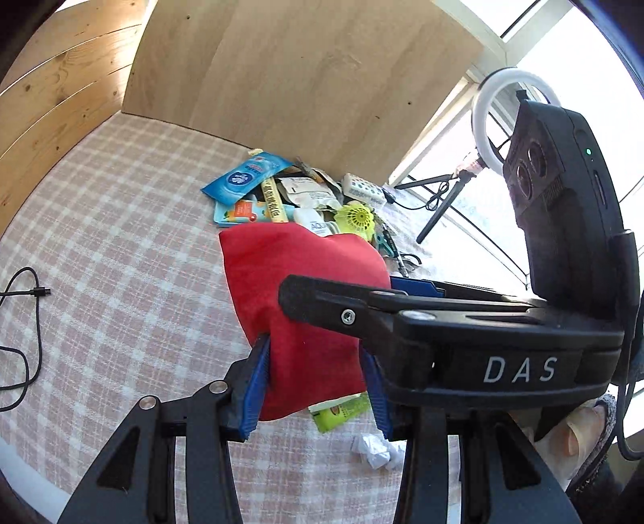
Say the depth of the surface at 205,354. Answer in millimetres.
Roughly 213 millimetres from the viewpoint.

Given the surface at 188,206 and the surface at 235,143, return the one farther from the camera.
The surface at 235,143 sits farther back.

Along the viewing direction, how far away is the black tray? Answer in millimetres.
This image doesn't seem to have a black tray in it.

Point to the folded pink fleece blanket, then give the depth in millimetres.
I don't see a folded pink fleece blanket.

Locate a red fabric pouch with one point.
295,250

